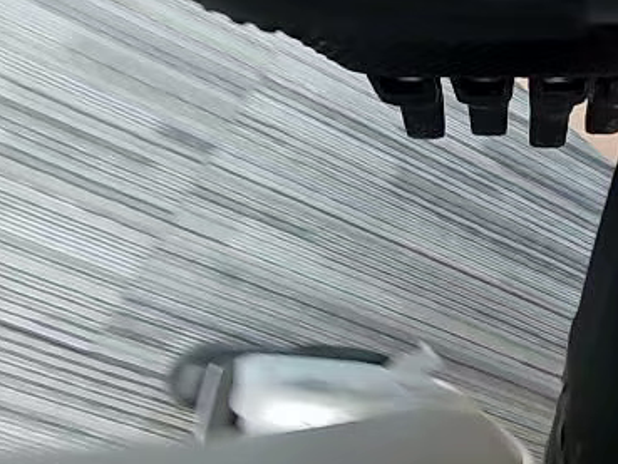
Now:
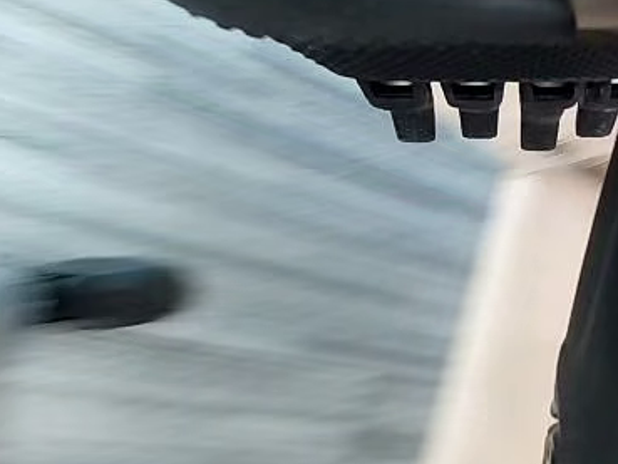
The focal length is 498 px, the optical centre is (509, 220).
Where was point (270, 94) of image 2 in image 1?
[467, 190]
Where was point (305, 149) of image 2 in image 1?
[494, 249]
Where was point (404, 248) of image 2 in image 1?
hidden
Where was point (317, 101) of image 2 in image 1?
[510, 199]
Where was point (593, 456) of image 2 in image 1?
on the gripper
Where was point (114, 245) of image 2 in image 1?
[302, 339]
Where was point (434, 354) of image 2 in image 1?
out of view
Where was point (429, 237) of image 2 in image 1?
hidden
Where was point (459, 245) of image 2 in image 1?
out of view
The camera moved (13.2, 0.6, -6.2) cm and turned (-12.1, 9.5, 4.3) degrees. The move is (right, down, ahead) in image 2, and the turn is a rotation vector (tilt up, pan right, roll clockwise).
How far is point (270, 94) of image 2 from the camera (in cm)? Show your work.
Match in image 1: (467, 190)
Lens distortion: small
With the camera's turn undone = (467, 190) rotated by (12.1, -9.5, -4.3) degrees = (372, 86)
Shift in x = 372 − 270 = 102 px
Pixels from centre = 372 − 509 = -137 px
Depth = (focal length × move right − pixels from centre × move ahead) ÷ shift = (498 × 13.2 − (-137) × (-6.2)) ÷ 102 = (6573.6 − 849.4) ÷ 102 = 5724.2 ÷ 102 = 56.1 cm
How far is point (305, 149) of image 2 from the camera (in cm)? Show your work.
Match in image 1: (494, 249)
Lens distortion: small
With the camera's turn undone = (494, 249) rotated by (12.1, -9.5, -4.3) degrees = (408, 147)
Shift in x = 408 − 305 = 103 px
Pixels from centre = 408 − 509 = -101 px
Depth = (focal length × move right − pixels from centre × move ahead) ÷ shift = (498 × 13.2 − (-101) × (-6.2)) ÷ 103 = (6573.6 − 626.2) ÷ 103 = 5947.4 ÷ 103 = 57.7 cm
